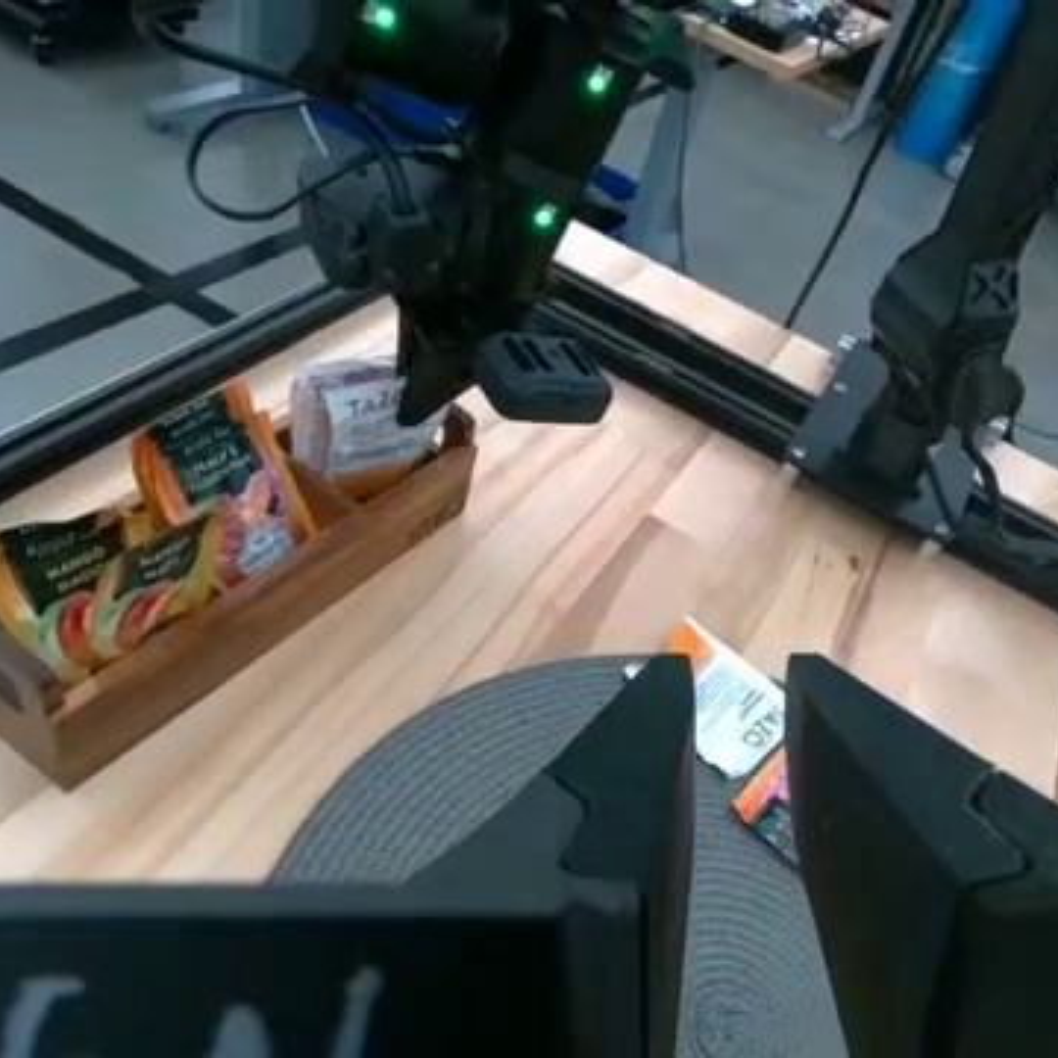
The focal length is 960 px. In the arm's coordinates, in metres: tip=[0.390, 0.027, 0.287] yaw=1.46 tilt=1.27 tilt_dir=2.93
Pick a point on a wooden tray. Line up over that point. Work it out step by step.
Wooden tray: at (72, 724)
Where the gripper would land: below the image
Gap right in the image ≈ -0.155 m
Gap up in the image ≈ 0.156 m
Image right, in the arm's axes = (cos(yaw), sin(yaw)) = (cos(1.46), sin(1.46)) = (0.111, 0.994)
Image up, in the arm's axes = (-sin(yaw), cos(yaw)) = (-0.994, 0.111)
Move = gap right × image right + gap up × image up = -0.155 × (0.111, 0.994) + 0.156 × (-0.994, 0.111) = (-0.172, -0.137) m
Target = tip + move = (0.390, 0.027) + (-0.172, -0.137) = (0.218, -0.110) m
Distance to move = √((-0.172)² + (-0.137)²) = 0.220 m
Already lined up (within 0.02 m)? 0.220 ≥ 0.02, so no
